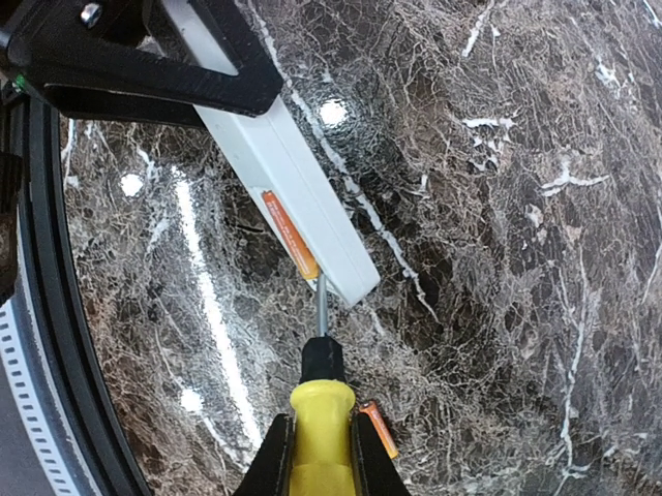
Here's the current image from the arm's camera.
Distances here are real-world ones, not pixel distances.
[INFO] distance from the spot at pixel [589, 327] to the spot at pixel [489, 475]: 13.3 cm
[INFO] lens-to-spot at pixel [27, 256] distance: 22.5 cm
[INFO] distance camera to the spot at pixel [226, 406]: 21.6 cm
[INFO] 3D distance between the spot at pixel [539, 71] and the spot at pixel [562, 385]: 23.6 cm
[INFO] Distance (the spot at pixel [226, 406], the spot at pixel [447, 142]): 22.8 cm
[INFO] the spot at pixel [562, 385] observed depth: 20.5 cm
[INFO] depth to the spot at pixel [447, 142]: 21.4 cm
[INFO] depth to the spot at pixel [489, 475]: 20.6 cm
